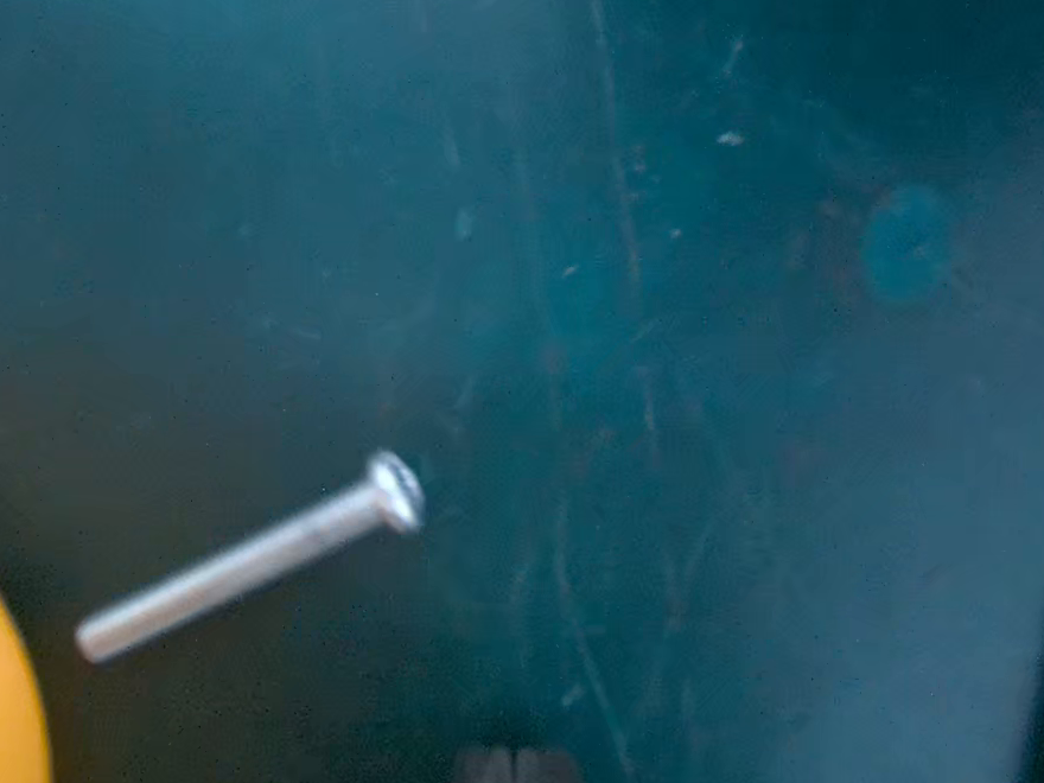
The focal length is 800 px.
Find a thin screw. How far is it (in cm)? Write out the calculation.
Location: (381, 500)
Endpoints: (81, 650), (416, 482)
Size in pixels = sqrt((416 - 81)**2 + (650 - 482)**2) = 375 px
Real size ~ 4.6 cm
Distance from the camera = focal length * real size / size in pixels = 800 * 4.6 / 375 = 9.8 cm
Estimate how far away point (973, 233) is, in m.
0.104
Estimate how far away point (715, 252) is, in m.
0.104
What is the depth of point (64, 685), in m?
0.099
